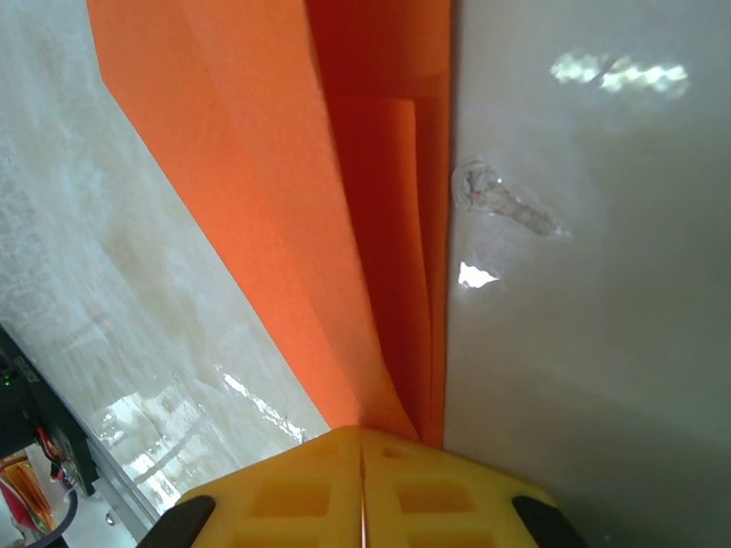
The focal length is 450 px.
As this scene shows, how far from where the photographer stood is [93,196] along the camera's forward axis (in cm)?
14.4

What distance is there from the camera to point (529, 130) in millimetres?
49

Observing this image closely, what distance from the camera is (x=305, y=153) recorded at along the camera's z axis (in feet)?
0.231

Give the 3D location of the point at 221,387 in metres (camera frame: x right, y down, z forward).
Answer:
(-0.042, 0.031, 0.129)

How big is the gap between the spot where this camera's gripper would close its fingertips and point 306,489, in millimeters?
25

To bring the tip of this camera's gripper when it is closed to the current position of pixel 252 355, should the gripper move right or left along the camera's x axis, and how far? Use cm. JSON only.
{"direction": "left", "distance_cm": 2.8}

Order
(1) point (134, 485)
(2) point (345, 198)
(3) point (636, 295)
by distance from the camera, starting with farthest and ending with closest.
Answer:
(1) point (134, 485) → (2) point (345, 198) → (3) point (636, 295)

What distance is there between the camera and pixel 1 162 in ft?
0.672

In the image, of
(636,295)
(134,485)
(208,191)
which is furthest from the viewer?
(134,485)

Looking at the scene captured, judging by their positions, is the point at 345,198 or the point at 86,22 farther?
the point at 86,22

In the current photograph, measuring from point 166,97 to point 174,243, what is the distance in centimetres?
3.8

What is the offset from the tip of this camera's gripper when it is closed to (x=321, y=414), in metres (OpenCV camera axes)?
(-0.010, -0.006, 0.004)

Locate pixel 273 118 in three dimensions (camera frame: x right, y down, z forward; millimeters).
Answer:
(-15, -26, 73)

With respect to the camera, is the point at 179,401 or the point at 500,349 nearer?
the point at 500,349

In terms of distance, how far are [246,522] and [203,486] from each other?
0.013 metres

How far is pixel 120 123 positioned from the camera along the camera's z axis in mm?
114

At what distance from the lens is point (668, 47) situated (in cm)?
3.9

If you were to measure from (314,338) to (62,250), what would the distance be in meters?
0.156

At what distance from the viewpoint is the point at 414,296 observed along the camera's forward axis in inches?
2.63

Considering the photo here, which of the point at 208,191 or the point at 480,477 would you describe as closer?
the point at 480,477

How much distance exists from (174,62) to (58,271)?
15.9 cm

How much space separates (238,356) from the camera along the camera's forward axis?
0.378 ft

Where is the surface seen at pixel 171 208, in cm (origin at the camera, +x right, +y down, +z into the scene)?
(-4.8, -1.8, 11.1)

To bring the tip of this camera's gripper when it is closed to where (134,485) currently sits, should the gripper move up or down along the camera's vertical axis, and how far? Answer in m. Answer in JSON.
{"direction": "down", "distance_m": 0.082}

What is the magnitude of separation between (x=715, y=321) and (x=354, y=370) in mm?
54

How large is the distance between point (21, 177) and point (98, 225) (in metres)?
0.078

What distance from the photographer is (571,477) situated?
0.061 meters
